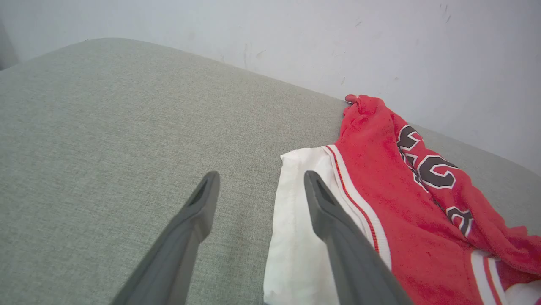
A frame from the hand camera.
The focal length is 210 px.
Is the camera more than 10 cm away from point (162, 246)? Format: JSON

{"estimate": false}

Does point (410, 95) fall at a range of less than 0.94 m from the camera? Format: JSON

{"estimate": true}

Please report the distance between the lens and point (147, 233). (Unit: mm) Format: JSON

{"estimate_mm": 143}

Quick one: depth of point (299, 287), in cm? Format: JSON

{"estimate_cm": 13.5}

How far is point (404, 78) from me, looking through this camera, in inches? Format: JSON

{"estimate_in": 20.8}

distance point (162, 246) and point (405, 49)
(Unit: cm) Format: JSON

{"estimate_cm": 62.5}

